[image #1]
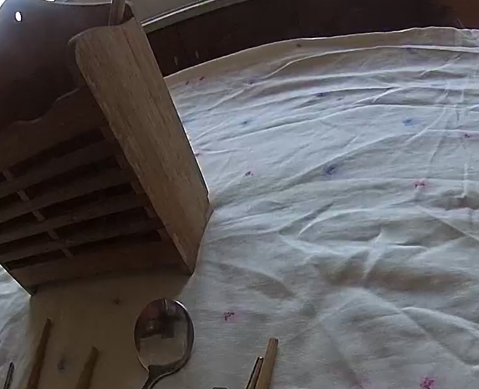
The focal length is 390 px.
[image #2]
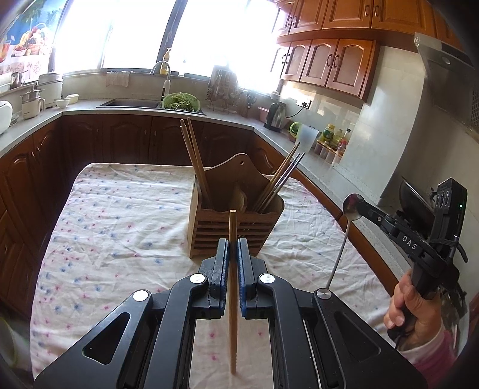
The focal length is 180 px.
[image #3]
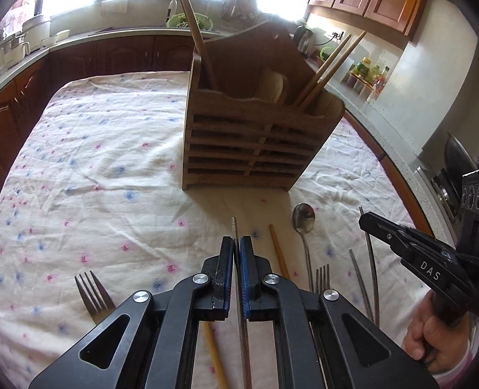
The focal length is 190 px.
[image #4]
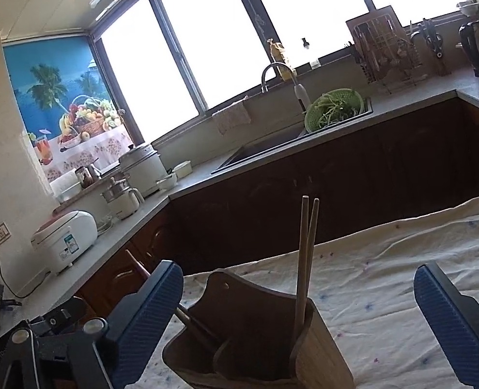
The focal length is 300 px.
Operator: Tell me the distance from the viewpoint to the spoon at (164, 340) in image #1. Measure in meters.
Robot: About 0.164 meters
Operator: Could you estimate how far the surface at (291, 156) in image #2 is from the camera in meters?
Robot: About 0.326 meters
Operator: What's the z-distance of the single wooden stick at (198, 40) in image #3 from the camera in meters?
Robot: About 0.129 meters
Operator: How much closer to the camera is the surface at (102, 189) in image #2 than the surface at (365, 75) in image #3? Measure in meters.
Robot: 0.456 meters
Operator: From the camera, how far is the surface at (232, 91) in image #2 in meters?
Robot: About 1.419 meters
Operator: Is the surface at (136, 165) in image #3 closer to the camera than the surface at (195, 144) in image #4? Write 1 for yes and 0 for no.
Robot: 1
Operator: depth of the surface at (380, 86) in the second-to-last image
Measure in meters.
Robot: About 0.739 meters
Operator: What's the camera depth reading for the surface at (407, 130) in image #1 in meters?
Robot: About 0.263 meters
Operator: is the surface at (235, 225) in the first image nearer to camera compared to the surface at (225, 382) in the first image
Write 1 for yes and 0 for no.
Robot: 0
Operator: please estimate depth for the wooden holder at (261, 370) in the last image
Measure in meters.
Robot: About 0.241 meters
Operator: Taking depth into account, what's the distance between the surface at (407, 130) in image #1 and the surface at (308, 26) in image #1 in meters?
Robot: About 0.931 meters
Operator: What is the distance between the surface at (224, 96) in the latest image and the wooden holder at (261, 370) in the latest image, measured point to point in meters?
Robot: About 1.968 meters
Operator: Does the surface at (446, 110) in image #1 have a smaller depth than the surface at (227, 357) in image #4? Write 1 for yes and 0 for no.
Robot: 0
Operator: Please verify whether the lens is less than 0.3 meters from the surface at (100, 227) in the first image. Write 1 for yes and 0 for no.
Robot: 1
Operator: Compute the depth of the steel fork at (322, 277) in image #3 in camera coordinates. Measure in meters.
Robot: About 0.190 meters
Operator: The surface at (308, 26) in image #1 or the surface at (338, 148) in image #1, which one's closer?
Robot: The surface at (338, 148) in image #1
